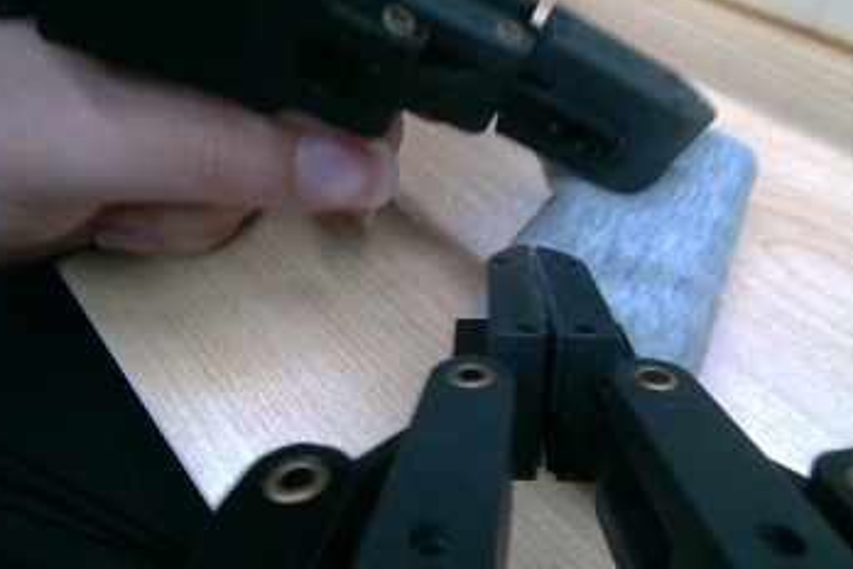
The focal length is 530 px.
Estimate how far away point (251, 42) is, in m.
0.068
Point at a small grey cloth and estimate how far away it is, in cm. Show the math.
Position in the image: (650, 239)
Edges: (546, 205), (728, 258)
Span in the image = √((728 − 546)² + (258 − 205)²) = 190 px
Real span ≈ 4.0 cm
Depth = focal length × real span ÷ span in the image = 530 × 4.0 ÷ 190 = 11.2 cm
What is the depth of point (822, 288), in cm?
13.0
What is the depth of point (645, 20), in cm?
19.5
